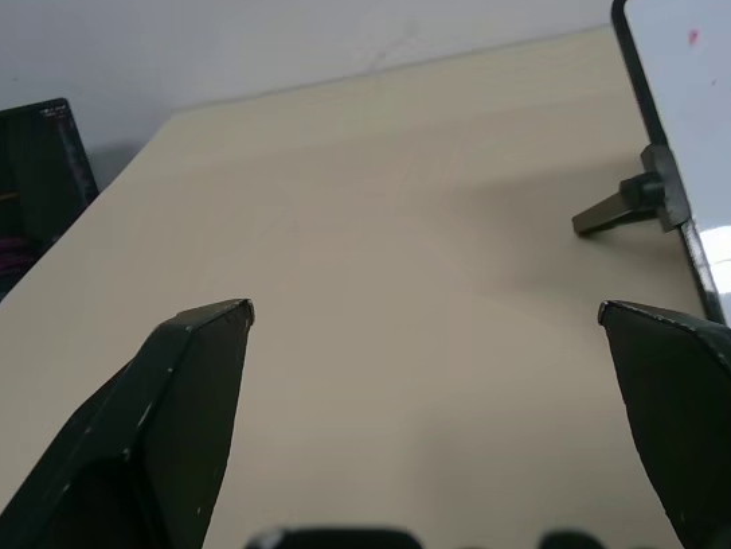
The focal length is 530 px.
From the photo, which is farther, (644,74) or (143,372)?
(644,74)

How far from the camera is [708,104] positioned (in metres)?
0.19

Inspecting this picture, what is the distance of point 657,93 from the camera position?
19.9 centimetres

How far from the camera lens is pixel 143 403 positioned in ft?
0.21

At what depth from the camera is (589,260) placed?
0.27 metres

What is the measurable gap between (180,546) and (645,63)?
0.729 feet

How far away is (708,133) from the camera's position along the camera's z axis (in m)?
0.19

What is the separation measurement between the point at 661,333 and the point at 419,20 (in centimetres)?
58.5

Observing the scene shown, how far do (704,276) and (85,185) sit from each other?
26.81 inches

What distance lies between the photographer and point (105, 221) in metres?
0.46

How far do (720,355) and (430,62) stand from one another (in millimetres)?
604

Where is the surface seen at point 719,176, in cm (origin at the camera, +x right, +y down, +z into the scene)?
(13.0, -3.6, 18.8)

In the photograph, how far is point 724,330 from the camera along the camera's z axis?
0.242 ft

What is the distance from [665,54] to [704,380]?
17.9cm

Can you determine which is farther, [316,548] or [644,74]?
[644,74]

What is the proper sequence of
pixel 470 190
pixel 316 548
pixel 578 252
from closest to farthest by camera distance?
pixel 316 548, pixel 578 252, pixel 470 190

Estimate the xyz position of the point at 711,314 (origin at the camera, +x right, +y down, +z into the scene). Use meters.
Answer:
(0.122, 0.014, 0.180)

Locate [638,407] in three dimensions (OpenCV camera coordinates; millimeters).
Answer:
(47, 23, 88)

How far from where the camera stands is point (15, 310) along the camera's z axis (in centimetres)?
37.2

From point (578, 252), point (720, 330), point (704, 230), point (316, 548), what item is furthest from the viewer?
point (578, 252)

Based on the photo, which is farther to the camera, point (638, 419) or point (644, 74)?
point (644, 74)

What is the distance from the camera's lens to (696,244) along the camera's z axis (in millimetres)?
186
